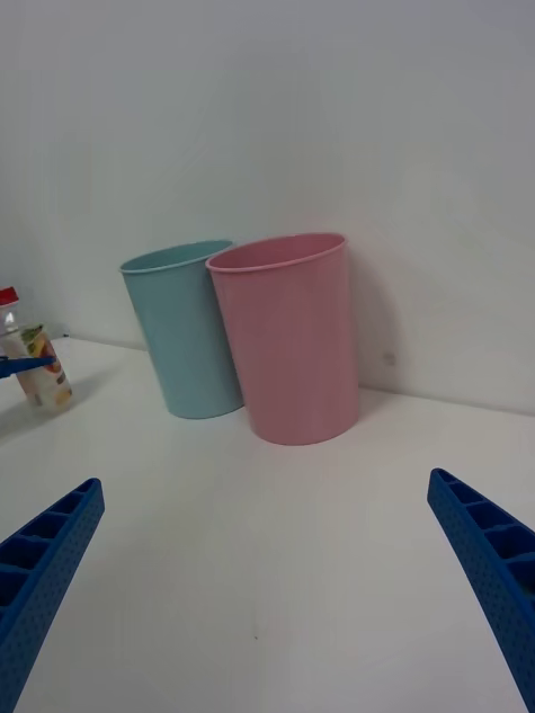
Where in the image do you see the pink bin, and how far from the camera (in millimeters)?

x=290, y=336, 471 mm

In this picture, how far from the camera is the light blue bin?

570 mm.

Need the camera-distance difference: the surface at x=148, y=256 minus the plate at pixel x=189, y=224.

I don't see the plate anywhere in the frame.

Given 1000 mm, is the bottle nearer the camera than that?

Yes.

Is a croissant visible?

No.

